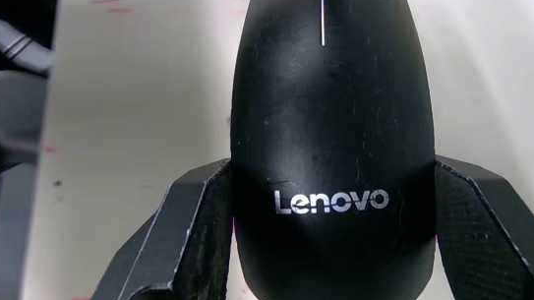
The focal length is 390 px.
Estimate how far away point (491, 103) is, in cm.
26.1
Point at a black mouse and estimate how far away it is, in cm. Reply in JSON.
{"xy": [332, 129], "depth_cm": 8.6}
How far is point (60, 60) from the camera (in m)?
0.28
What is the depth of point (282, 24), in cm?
9.9
